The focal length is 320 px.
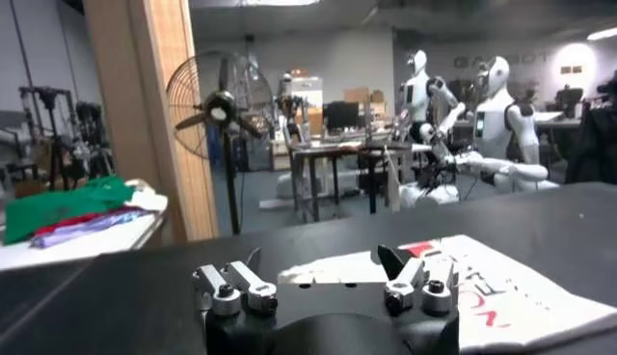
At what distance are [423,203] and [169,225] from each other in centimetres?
239.4

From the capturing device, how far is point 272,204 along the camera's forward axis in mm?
3860

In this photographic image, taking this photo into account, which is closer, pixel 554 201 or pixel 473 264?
pixel 473 264

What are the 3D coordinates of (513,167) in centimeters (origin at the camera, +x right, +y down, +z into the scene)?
(108.7, -6.1, 167.2)

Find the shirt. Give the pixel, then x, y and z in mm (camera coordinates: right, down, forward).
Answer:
(481, 288), at (217, 138, 396)

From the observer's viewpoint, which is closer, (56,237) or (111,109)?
(56,237)

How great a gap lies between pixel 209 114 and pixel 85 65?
5.301m

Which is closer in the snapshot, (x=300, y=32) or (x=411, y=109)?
(x=411, y=109)

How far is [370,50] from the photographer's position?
23.385 ft

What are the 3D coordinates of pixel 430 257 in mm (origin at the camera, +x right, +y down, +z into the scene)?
(190, 122, 494)

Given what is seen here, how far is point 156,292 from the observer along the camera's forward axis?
1.528 feet

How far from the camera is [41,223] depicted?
30.20 inches

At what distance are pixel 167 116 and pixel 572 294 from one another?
40.70 inches

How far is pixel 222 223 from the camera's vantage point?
332.2 cm

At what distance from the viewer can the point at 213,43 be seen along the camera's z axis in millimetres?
6690

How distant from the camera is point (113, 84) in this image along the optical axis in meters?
1.449

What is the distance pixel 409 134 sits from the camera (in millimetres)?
3135

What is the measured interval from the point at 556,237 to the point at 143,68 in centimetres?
143.7
